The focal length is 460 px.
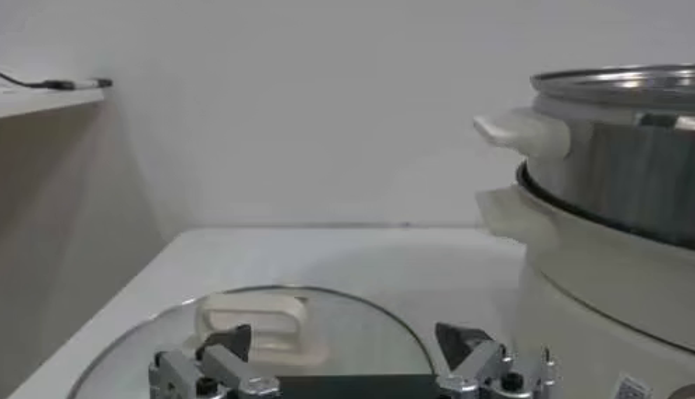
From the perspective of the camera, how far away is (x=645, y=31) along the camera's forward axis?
575 millimetres

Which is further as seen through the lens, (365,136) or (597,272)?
(365,136)

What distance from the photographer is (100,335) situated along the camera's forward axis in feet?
1.375

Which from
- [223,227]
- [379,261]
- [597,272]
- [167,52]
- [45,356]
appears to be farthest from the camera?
[45,356]

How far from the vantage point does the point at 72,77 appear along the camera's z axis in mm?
635

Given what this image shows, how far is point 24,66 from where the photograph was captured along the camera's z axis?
0.634 m

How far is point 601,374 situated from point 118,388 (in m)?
0.344

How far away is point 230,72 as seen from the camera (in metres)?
0.619

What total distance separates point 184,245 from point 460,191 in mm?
387

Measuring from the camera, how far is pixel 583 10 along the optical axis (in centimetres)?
57.2

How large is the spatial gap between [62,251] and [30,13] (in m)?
0.354

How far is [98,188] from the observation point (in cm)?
67.9

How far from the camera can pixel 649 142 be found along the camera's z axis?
0.778 feet

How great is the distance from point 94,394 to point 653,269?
38.7cm

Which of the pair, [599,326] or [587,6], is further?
[587,6]

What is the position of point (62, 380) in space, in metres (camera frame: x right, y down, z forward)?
(-0.236, 0.149, 0.358)

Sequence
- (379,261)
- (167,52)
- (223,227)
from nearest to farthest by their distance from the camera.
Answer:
(379,261)
(167,52)
(223,227)

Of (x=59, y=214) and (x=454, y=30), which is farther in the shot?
(x=59, y=214)

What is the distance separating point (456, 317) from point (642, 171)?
0.784 feet

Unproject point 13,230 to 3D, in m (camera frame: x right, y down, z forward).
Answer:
(-0.543, 0.049, 0.709)

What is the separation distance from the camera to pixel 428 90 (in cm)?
61.0

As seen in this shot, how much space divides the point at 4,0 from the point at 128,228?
351mm

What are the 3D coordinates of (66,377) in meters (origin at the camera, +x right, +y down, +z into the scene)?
(-0.235, 0.148, 0.362)
